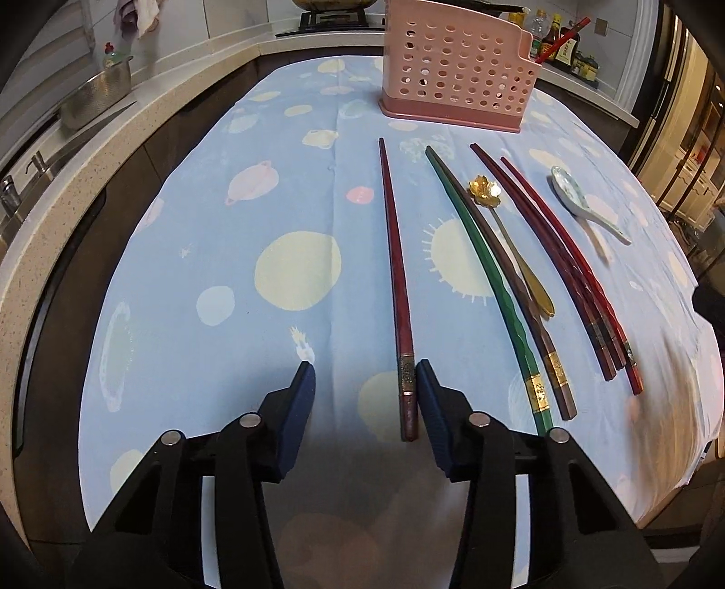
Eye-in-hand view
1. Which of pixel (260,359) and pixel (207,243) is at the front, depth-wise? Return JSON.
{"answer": "pixel (260,359)"}
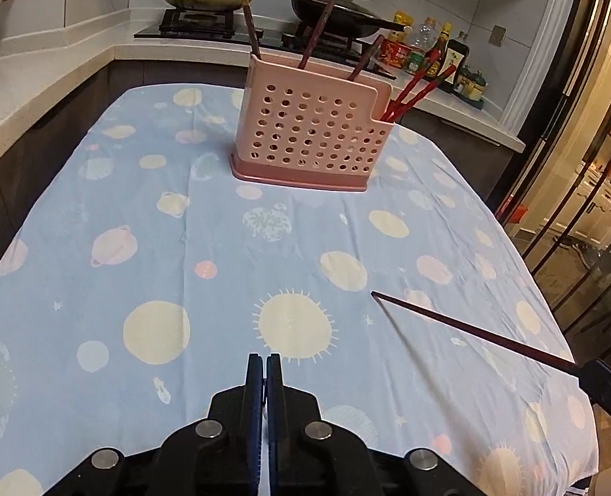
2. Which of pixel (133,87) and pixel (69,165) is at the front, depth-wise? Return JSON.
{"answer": "pixel (69,165)"}
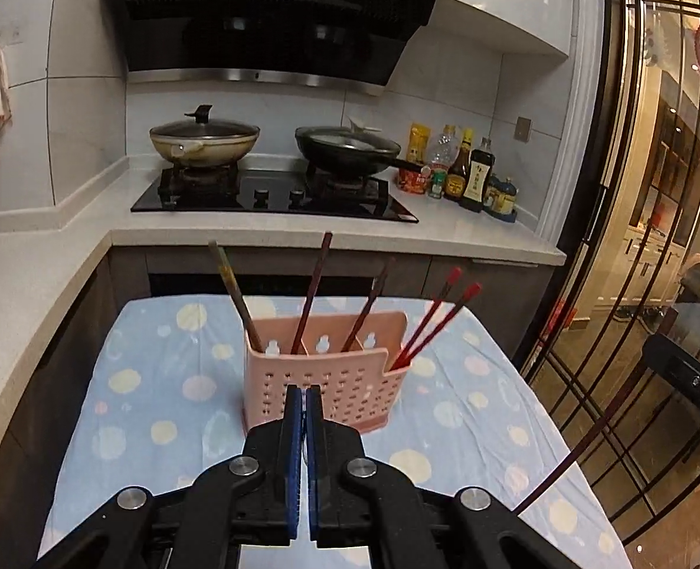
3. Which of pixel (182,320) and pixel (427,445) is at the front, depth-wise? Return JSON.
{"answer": "pixel (427,445)"}
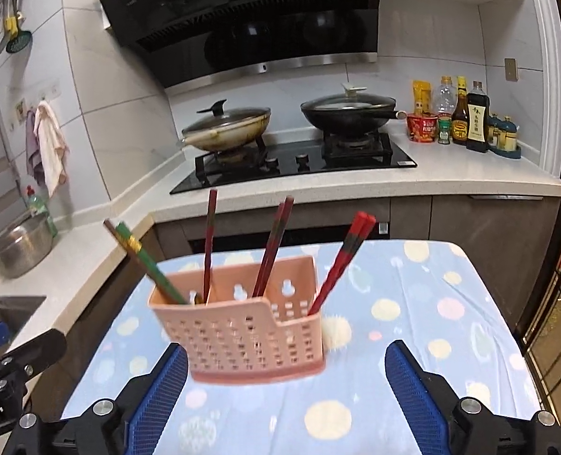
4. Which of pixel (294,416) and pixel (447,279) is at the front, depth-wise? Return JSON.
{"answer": "pixel (294,416)"}
